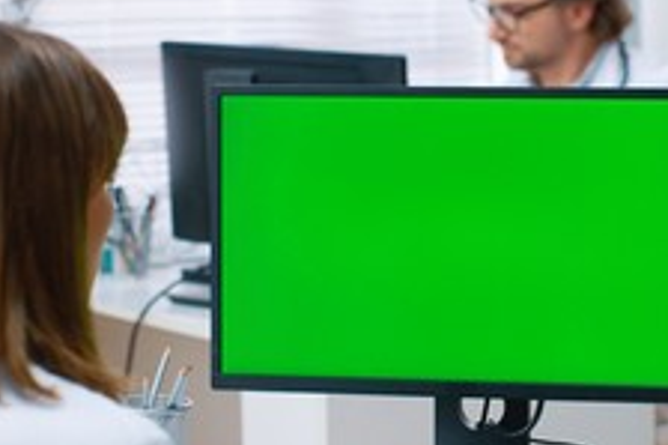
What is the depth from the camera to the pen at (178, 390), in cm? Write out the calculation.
Opposite edges: (182, 367), (181, 408)
Real size across the line of sight ≈ 4.1 cm
Size in the image = √((182 − 181)² + (408 − 367)²) = 41 px
Focal length ≈ 3760 px
Distance = focal length × real size / size in the image = 3760 × 4.1 / 41 = 376.0 cm
